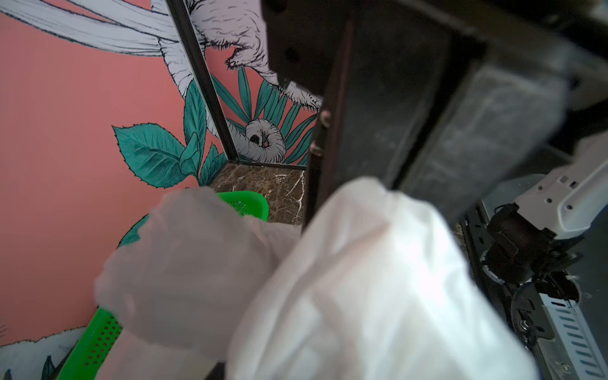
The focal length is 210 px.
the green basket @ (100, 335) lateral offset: 31.4 centimetres to the left
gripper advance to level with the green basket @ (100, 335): 13.7 centimetres
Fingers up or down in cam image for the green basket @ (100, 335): down
